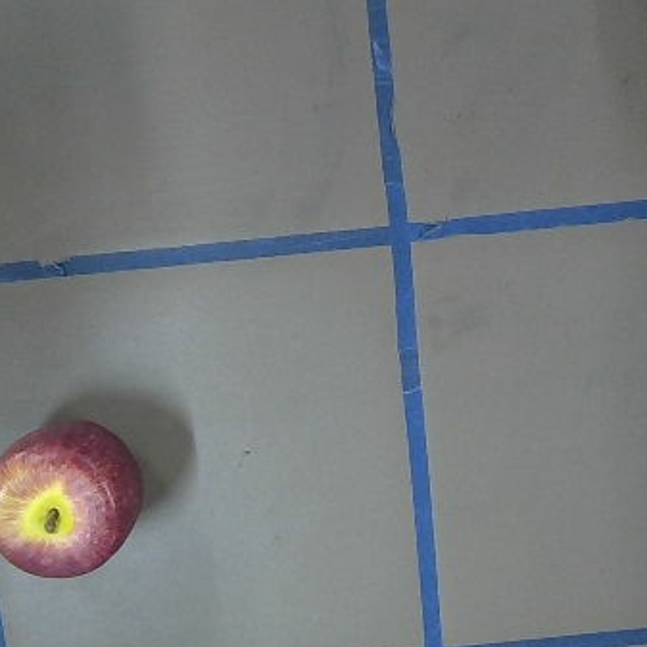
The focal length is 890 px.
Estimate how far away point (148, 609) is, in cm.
50.2
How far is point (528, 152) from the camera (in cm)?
46.5
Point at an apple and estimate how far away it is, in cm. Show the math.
Position in the image: (62, 492)
Opposite edges: (4, 557), (120, 442)
Apparent size = sqrt((120 - 4)**2 + (557 - 442)**2) = 163 px
Actual size ~ 7.7 cm
Depth = focal length * actual size / apparent size = 890 * 7.7 / 163 = 42.0 cm
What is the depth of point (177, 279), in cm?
47.2
